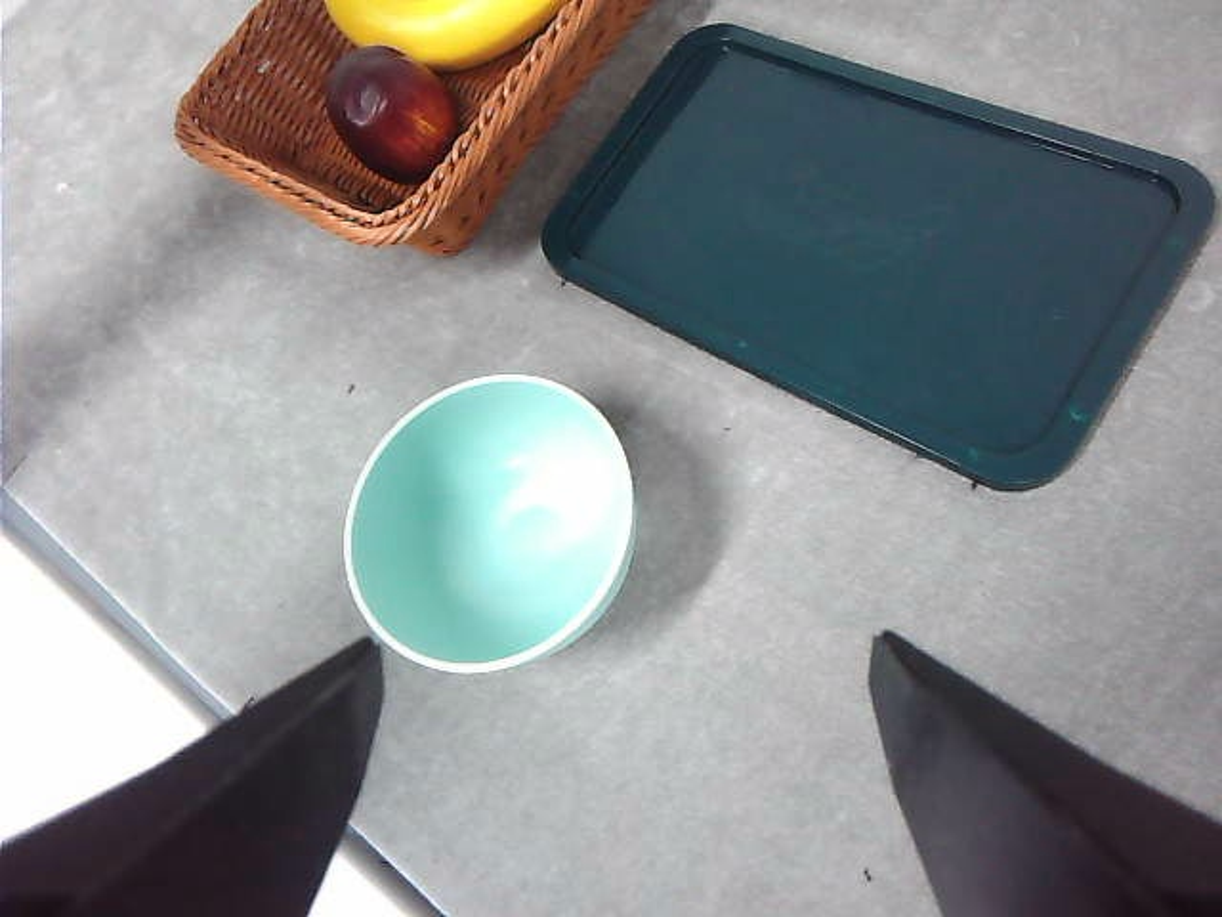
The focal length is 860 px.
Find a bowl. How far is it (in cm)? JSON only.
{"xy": [491, 522], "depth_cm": 38.7}
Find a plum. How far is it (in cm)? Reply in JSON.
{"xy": [392, 107], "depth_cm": 42.7}
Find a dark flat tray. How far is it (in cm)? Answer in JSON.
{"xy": [879, 251], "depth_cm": 38.6}
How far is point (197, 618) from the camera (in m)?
0.417
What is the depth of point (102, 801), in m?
0.080
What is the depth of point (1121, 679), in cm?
30.4
